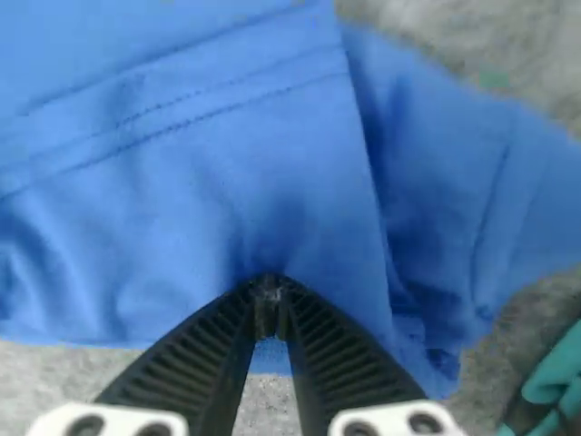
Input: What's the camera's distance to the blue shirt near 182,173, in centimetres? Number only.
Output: 11.3
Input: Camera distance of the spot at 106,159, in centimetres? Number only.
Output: 11.3
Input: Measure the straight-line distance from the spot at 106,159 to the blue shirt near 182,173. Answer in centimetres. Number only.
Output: 2.1
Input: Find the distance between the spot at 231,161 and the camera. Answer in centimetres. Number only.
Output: 11.1
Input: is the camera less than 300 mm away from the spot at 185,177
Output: yep
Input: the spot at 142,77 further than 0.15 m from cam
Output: nope
